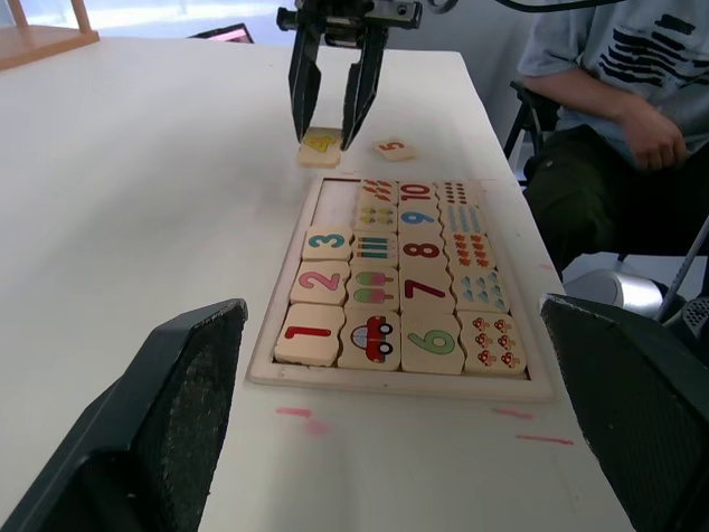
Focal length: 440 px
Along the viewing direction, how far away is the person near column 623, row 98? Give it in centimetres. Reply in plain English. I'd estimate 82.3 centimetres.
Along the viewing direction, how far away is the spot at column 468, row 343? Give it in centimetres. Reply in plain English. I'd estimate 20.7 centimetres.
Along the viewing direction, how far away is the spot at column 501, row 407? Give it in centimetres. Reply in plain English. I'd estimate 18.4 centimetres.
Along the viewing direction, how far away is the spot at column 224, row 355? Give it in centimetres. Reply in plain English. I'd estimate 8.9 centimetres.
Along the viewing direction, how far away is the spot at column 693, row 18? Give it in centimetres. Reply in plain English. I'd estimate 73.8 centimetres.
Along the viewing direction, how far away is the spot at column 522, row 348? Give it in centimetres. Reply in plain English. I'd estimate 20.9 centimetres.
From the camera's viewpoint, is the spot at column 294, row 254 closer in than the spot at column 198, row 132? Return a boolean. true
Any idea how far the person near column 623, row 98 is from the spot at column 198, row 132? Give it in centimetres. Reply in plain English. It comes to 79.5 centimetres.
